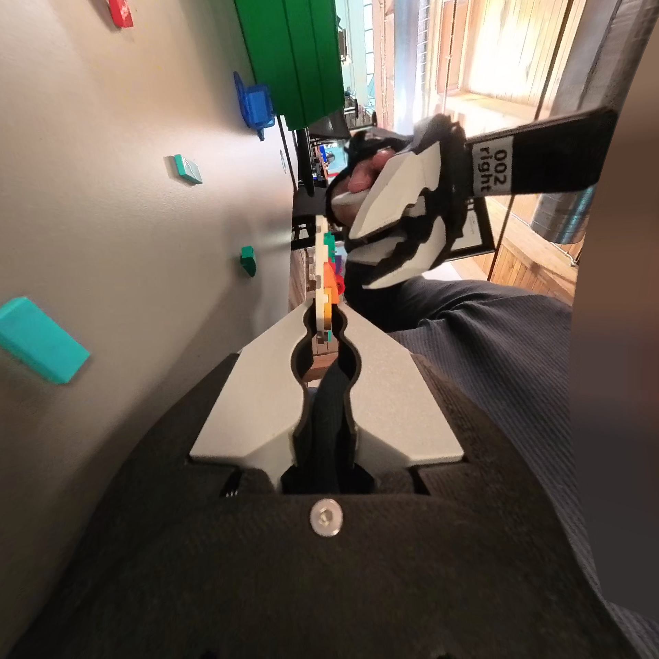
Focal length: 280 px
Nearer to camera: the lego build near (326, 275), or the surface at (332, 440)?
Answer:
lego build near (326, 275)
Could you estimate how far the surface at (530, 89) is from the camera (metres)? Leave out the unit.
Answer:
3.382
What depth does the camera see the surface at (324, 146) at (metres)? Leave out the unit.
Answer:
4.929
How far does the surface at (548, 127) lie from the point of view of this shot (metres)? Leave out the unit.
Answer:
0.174
